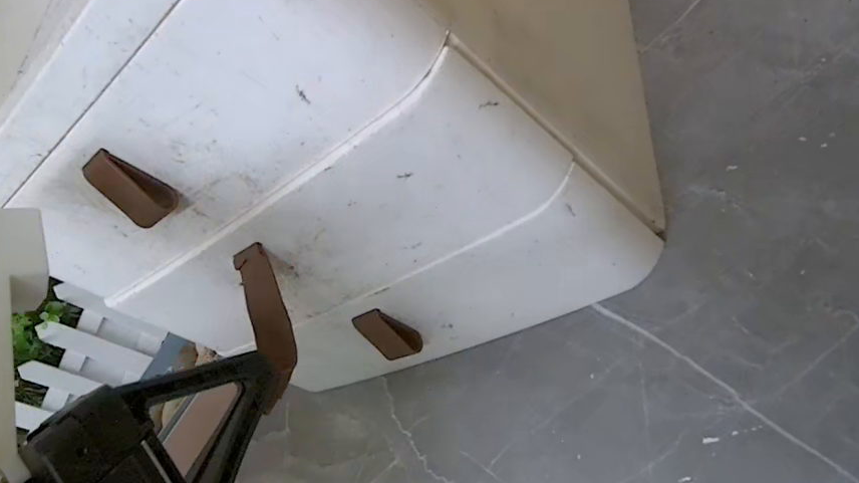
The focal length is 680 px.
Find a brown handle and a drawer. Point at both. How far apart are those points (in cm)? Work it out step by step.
Brown handle: pixel (133, 190), depth ≈ 27.9 cm
Drawer: pixel (568, 257), depth ≈ 30.0 cm
Offset across the image ≈ 18.8 cm
Depth offset = 30.0 - 27.9 = 2.1 cm
Straight-line distance = √(offset across the image² + depth offset²) = √(18.8² + 2.1²) = 18.9 cm
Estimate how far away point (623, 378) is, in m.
0.30
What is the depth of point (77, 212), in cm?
30.8
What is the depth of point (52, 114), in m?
0.26
